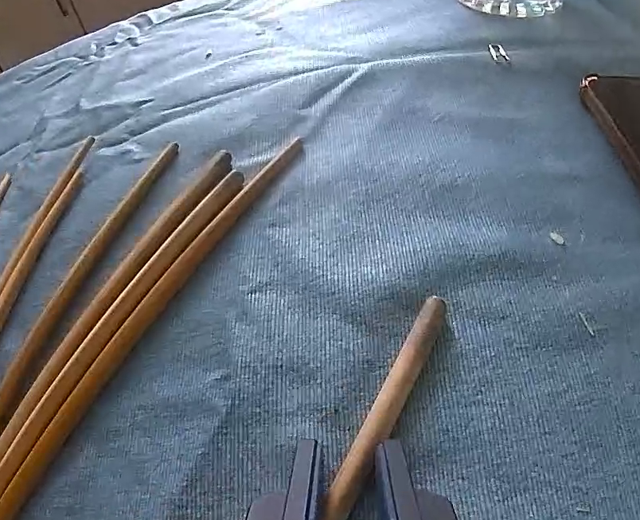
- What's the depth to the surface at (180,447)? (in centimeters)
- 13.7 centimeters
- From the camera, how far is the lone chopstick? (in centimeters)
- 13.3 centimeters
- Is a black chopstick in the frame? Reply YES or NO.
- NO
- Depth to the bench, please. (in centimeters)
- no bench in view
